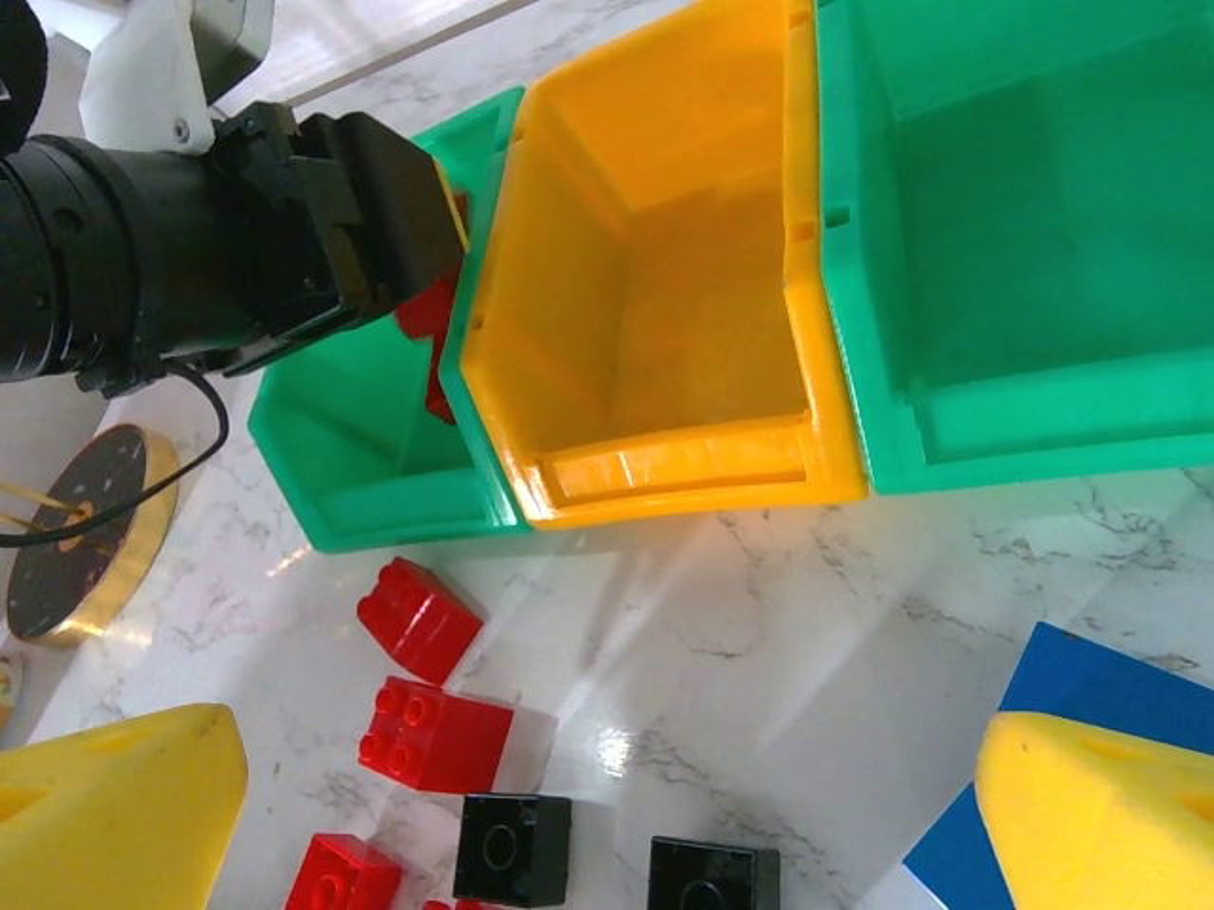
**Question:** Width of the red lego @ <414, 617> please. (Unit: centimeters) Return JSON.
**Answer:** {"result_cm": 3.4}

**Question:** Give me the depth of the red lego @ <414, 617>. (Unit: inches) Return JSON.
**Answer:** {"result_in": 11.8}

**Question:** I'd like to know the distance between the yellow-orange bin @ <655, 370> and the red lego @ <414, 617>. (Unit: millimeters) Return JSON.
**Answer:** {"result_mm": 139}

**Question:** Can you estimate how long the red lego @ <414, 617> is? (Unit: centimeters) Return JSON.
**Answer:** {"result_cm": 4.8}

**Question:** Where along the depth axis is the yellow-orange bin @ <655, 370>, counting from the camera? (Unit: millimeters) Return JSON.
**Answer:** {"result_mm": 306}

